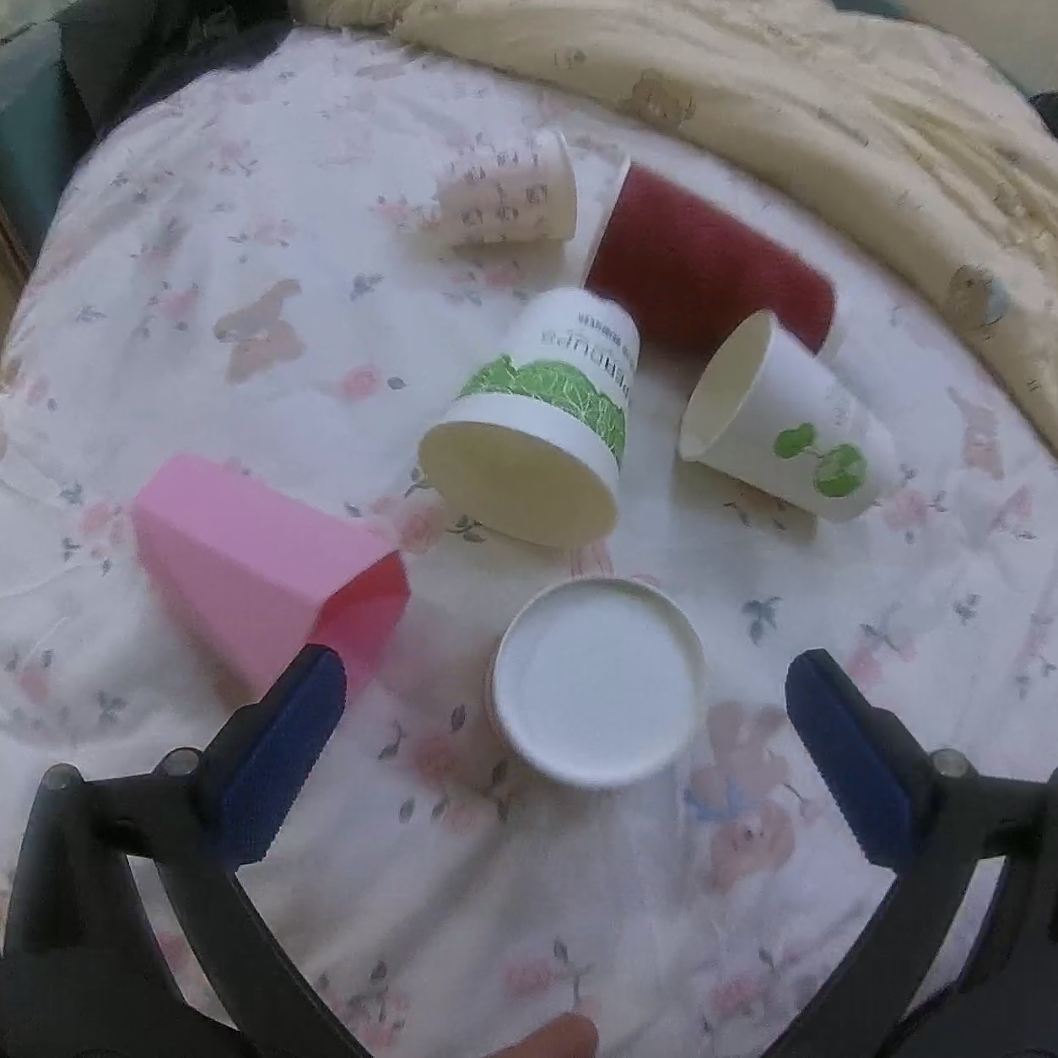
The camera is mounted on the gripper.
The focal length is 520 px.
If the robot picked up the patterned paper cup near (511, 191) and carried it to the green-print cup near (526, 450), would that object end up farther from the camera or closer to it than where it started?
Closer.
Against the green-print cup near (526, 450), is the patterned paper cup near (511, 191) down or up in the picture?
Up.
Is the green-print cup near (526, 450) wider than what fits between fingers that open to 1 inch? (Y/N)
Y.
